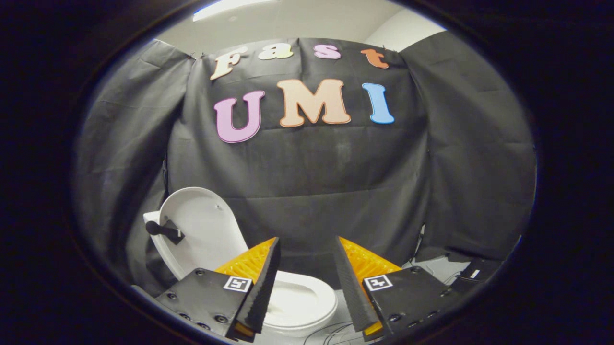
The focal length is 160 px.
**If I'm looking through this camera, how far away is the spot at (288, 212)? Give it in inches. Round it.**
29

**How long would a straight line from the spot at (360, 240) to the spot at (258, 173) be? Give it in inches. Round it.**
26

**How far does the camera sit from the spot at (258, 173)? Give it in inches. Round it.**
29

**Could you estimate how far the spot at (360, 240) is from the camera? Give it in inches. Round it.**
30

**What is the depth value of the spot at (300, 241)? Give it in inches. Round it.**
30

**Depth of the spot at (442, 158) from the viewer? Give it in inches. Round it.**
28

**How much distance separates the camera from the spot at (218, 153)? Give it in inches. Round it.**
28

